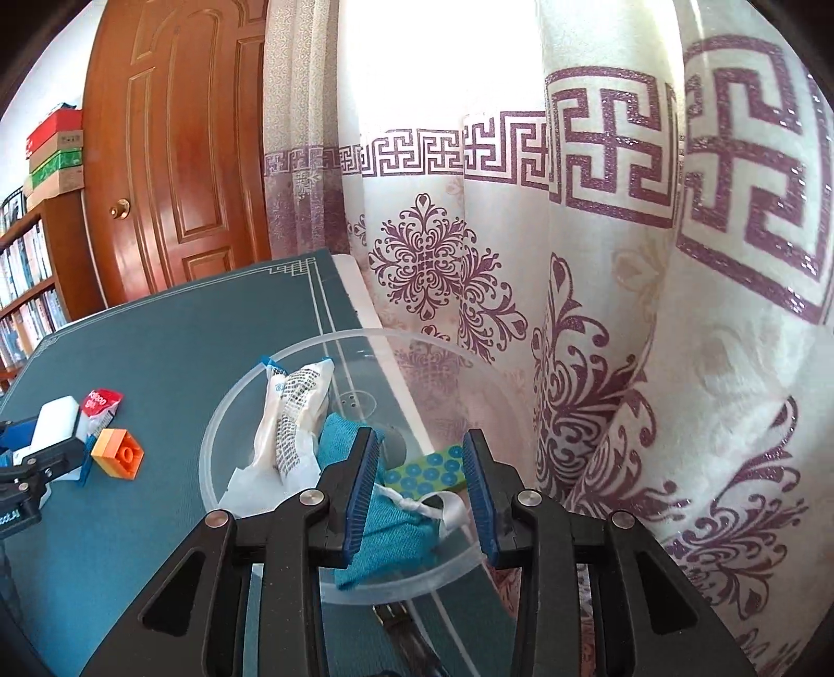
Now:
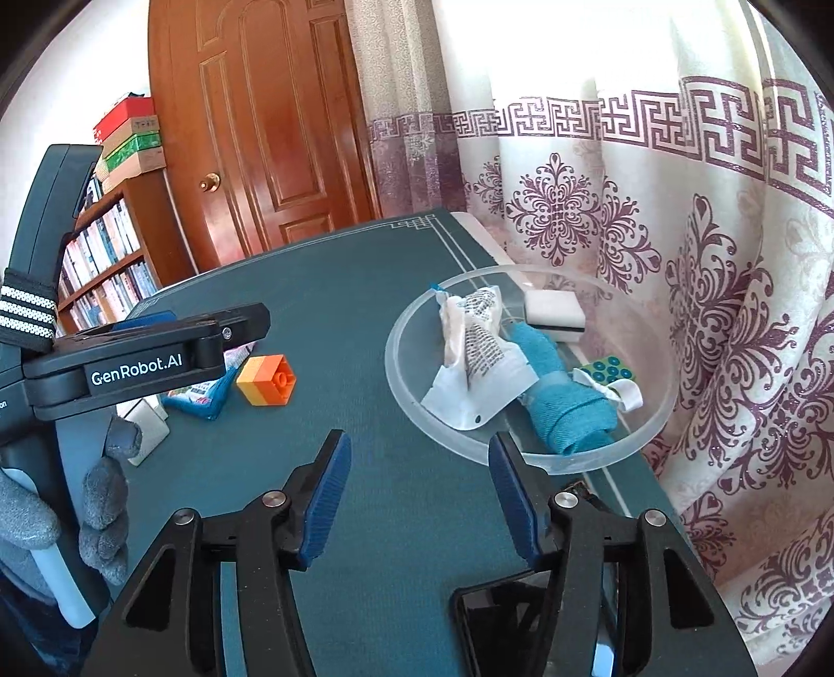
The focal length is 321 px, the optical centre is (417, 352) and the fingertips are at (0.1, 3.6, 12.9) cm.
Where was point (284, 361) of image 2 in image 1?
[128, 436]
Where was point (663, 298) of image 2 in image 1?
[528, 372]
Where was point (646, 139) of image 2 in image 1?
[514, 174]
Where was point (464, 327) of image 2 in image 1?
[275, 416]
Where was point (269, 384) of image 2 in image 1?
[113, 460]
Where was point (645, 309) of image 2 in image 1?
[507, 382]
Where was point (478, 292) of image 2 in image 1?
[300, 372]
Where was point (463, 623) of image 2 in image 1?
out of view
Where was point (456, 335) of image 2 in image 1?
[265, 426]
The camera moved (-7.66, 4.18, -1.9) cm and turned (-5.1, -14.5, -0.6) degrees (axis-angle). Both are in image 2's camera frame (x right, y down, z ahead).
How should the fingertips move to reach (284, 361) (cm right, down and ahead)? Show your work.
In image 1: (128, 436)
Lens distortion: too large to triangulate
Estimated depth ≈ 26.1 cm
Right of the camera ≈ -11.6 cm
Down from the camera ≈ 0.8 cm
Offset = (right, down, depth) - fingertips = (-11.6, 0.8, 26.1) - (0.1, 3.6, 12.9) = (-11.7, -2.8, 13.2) cm
If I closed now, would that point be between the fingertips? no
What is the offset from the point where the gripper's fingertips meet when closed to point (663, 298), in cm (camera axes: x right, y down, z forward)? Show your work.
In image 1: (528, 372)
Lens distortion: too large to triangulate
Estimated depth ≈ 20.6 cm
Right of the camera ≈ 20.3 cm
Down from the camera ≈ -4.4 cm
Offset = (right, down, depth) - fingertips = (20.3, -4.4, 20.6) - (0.1, 3.6, 12.9) = (20.2, -8.0, 7.7) cm
If I closed now, would that point be between the fingertips? no
